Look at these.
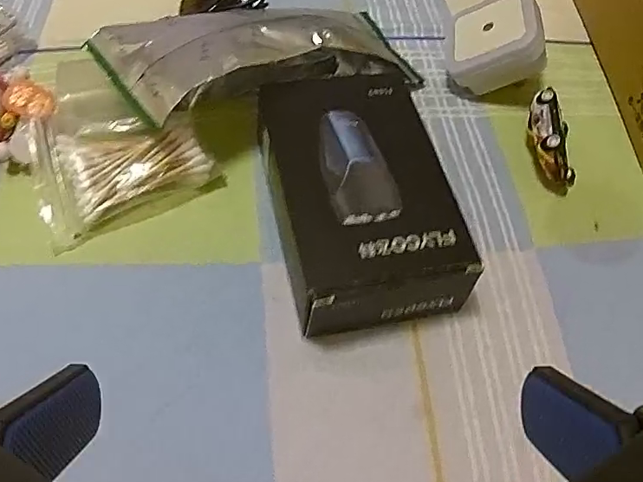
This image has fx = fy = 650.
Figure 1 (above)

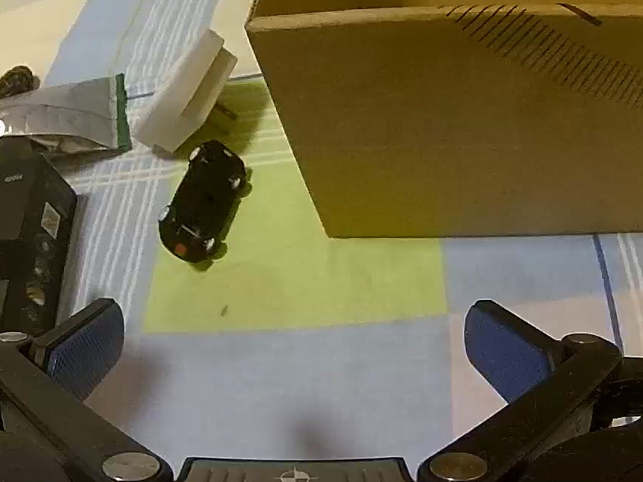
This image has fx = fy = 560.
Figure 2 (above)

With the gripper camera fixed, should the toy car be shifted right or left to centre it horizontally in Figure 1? left
